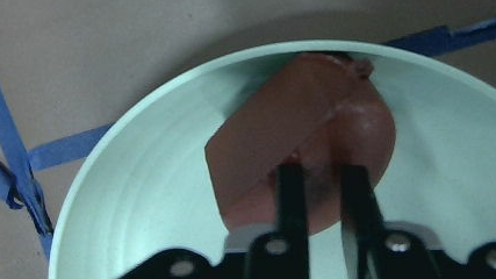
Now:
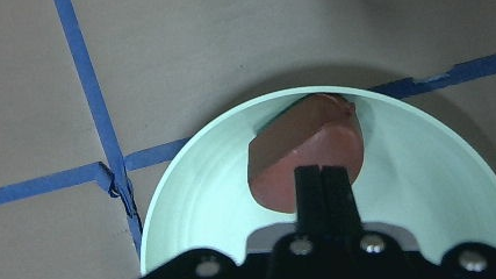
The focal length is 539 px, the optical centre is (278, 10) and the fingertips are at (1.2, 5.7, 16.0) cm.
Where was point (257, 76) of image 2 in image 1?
[214, 28]
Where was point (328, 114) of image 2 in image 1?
[331, 85]
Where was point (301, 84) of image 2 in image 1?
[282, 38]
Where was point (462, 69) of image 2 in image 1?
out of view
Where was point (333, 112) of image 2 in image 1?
[339, 81]
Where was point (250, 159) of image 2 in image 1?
[212, 154]
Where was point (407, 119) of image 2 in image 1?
[448, 88]
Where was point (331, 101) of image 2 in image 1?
[333, 65]
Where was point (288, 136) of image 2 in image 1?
[273, 120]
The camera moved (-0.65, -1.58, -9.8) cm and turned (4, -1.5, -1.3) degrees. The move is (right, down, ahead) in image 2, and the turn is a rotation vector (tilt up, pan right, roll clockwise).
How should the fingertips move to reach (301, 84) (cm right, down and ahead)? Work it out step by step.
Same point in image 1: (282, 38)
Lens distortion: small
With the camera's turn undone = (282, 38) rotated by (-4, 1.5, 1.3) degrees = (295, 76)
Parallax in y = 76 − 84 = -8 px, too small to triangulate
Estimated depth ≈ 29.4 cm
Right of the camera = (x − centre x) × depth / focal length = (301 − 278) × 29.4 / 539 = 1.3 cm
Down from the camera = (y − centre y) × depth / focal length = (84 − 10) × 29.4 / 539 = 4.0 cm
Offset = (right, down, depth) − fingertips = (1.3, 4.0, 29.4) − (1.2, 5.7, 16.0) = (0.1, -1.7, 13.4) cm
Between the fingers? no
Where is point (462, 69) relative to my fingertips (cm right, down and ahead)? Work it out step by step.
Same point in image 1: out of view, so can't triangulate
Estimated depth ≈ 28.1 cm
Right of the camera = (x − centre x) × depth / focal length = (462 − 278) × 28.1 / 539 = 9.6 cm
Down from the camera = (y − centre y) × depth / focal length = (69 − 10) × 28.1 / 539 = 3.1 cm
Offset = (right, down, depth) − fingertips = (9.6, 3.1, 28.1) − (1.2, 5.7, 16.0) = (8.4, -2.6, 12.1) cm
Between the fingers? no
